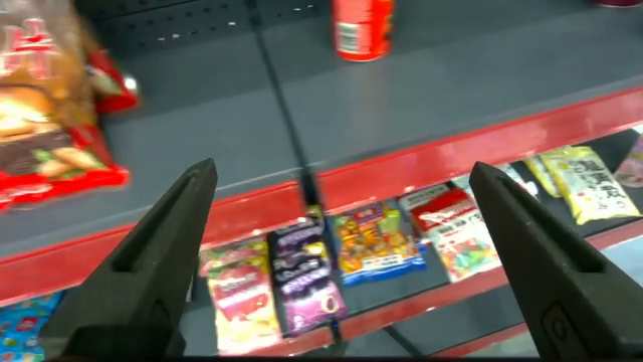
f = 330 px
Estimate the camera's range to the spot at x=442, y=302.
Roughly 0.641 m.

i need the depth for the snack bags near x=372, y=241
I'd estimate 0.657 m.

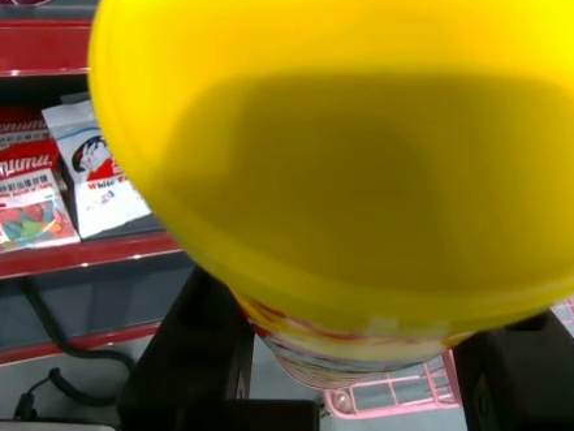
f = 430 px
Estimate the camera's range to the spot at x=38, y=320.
Roughly 1.007 m.

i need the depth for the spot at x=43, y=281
I'd estimate 1.045 m.

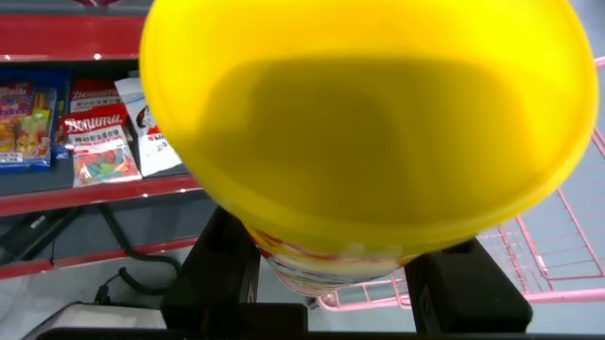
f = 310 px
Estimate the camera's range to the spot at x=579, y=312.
Roughly 1.227 m.

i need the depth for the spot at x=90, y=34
I'd estimate 0.306 m.

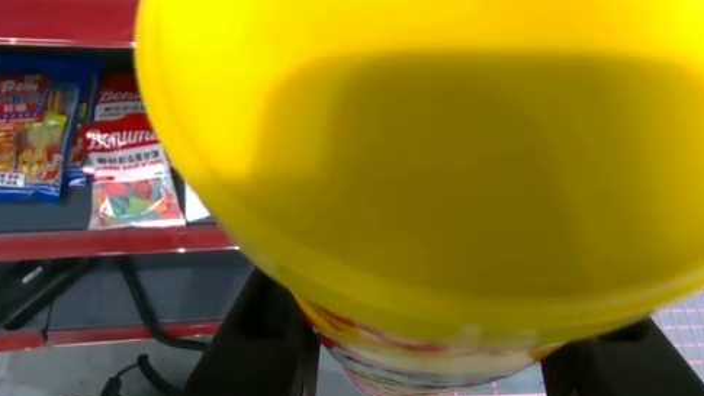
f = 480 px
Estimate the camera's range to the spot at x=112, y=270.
Roughly 1.068 m.

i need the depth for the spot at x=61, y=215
I'd estimate 0.698 m.

